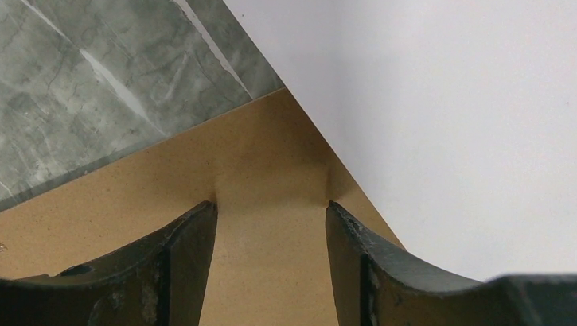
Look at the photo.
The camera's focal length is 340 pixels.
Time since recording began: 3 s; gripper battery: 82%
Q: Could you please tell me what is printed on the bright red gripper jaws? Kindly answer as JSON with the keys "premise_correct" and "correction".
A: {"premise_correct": false, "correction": "The gripper jaws are black or dark, not bright red, and no printing is visible on them."}
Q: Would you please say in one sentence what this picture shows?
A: It shows a close view past two dark gripper jaws of a flat brown surface beside a plain white one and a grey marbled one.
Q: Which is closest to the camera between the brown backing board seen at (265, 164) and the spot at pixel (120, 44)?
A: The spot at pixel (120, 44).
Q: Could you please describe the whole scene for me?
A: A flat brown surface, like cardboard or board, lies between the two dark jaws of a gripper at the bottom of the view. A large plain white surface fills the right side, and a grey, marbled surface with pale streaks is at the upper left.
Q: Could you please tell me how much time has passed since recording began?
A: 3 seconds
